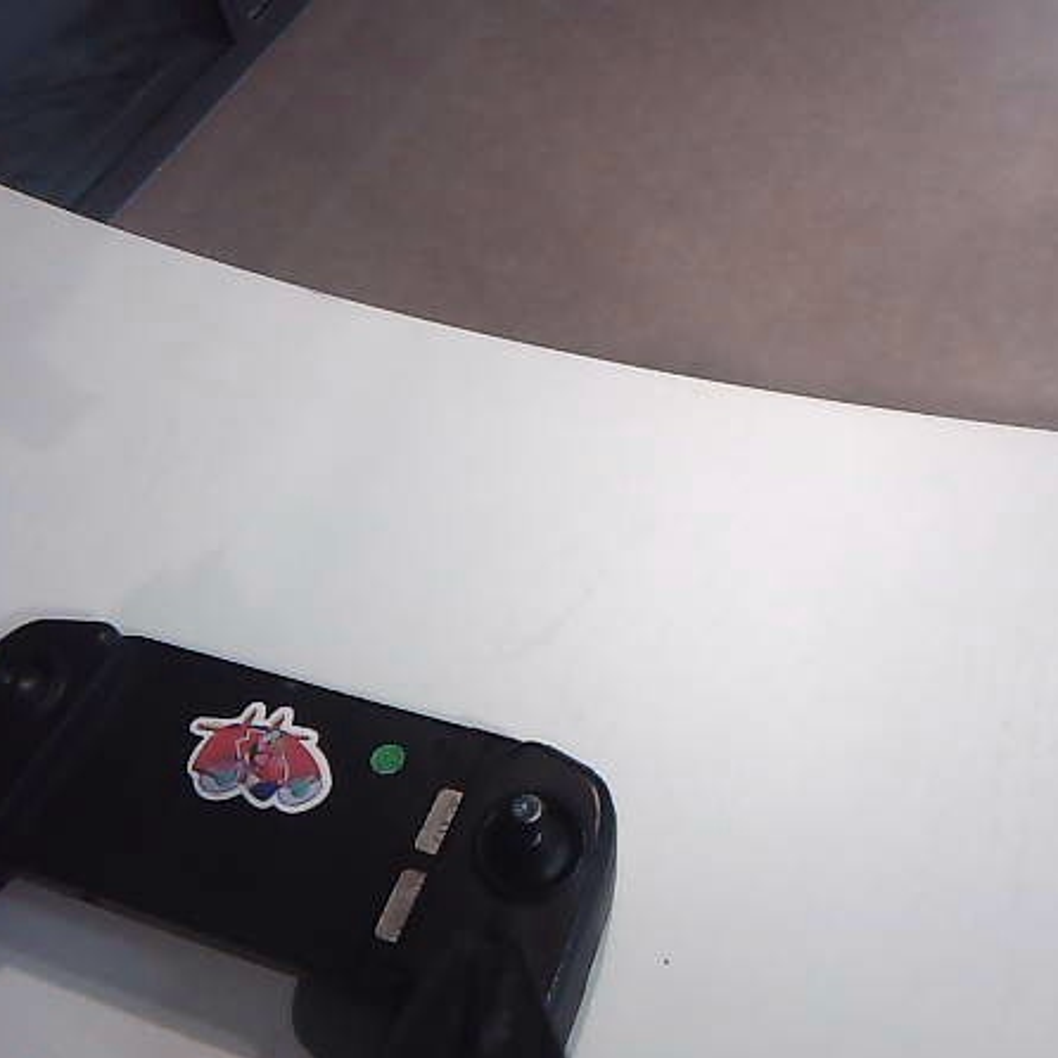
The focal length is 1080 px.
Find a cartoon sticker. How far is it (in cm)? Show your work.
Pixel: (255, 757)
Endpoints: (197, 745), (328, 766)
Size in the image = √((328 − 197)² + (766 − 745)²) = 133 px
Real size ≈ 4.2 cm
Depth = focal length × real size ÷ size in the image = 1080 × 4.2 ÷ 133 = 34.1 cm
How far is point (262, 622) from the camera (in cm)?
38.4
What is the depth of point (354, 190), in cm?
168.9
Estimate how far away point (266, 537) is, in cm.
40.4
